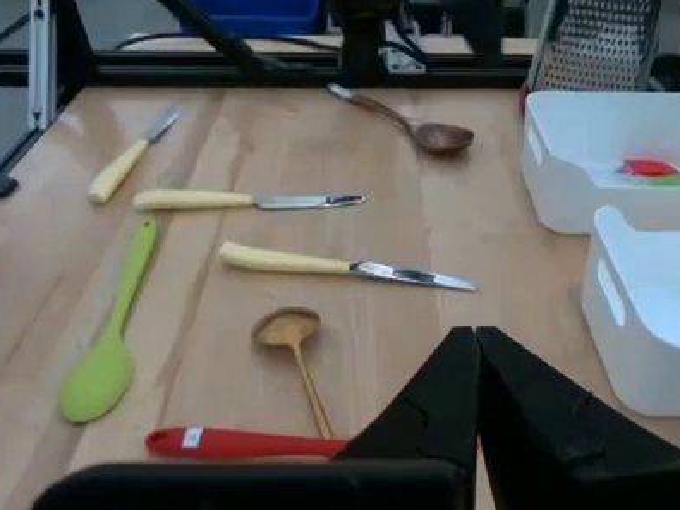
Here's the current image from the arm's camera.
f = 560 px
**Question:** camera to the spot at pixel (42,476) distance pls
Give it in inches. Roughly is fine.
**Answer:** Around 14in

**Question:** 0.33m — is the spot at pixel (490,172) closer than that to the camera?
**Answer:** No

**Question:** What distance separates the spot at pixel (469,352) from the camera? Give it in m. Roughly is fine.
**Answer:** Around 0.09m

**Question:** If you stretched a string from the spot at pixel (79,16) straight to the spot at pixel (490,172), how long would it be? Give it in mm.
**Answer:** Around 535mm

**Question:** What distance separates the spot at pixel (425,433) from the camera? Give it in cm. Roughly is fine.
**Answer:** Around 6cm

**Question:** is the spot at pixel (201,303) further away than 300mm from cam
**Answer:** Yes

